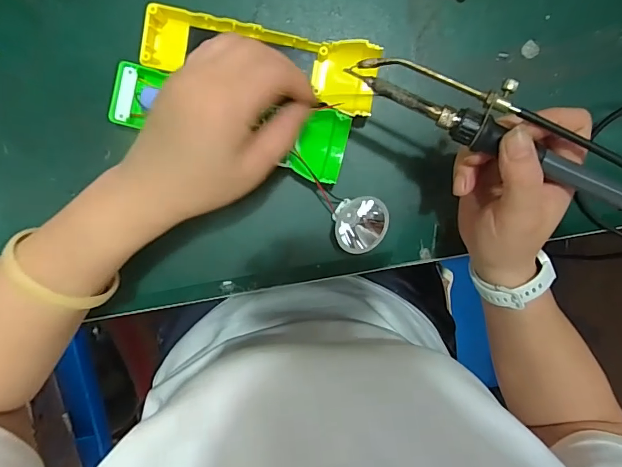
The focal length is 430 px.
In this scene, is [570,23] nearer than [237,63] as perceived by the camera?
No

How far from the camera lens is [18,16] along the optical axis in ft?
1.053

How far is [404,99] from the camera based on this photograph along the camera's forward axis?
240 millimetres

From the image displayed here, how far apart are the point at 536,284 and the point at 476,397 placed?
0.091 metres

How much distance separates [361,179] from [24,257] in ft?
0.724

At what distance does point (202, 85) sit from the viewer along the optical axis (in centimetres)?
22.5

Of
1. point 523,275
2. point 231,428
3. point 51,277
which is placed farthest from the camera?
point 523,275

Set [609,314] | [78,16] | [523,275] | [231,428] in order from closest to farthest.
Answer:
[231,428]
[523,275]
[78,16]
[609,314]

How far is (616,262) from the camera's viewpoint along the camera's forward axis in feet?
2.131

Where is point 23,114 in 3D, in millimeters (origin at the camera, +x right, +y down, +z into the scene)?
(-200, -85, 329)

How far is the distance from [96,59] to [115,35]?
2.1 centimetres

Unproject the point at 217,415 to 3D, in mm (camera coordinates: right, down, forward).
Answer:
(-47, 95, 235)

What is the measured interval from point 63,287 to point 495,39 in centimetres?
34.3

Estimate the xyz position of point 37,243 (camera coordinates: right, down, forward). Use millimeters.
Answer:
(-150, 5, 259)

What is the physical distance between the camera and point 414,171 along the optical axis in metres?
0.338

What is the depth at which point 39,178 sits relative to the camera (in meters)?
0.336

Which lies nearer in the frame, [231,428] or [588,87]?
[231,428]

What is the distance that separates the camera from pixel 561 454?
307 mm

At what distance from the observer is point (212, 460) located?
216 millimetres

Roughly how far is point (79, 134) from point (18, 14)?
3.48 inches

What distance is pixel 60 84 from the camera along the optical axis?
12.81 inches

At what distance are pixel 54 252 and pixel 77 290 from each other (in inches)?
0.96

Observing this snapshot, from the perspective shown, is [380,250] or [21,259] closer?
[21,259]
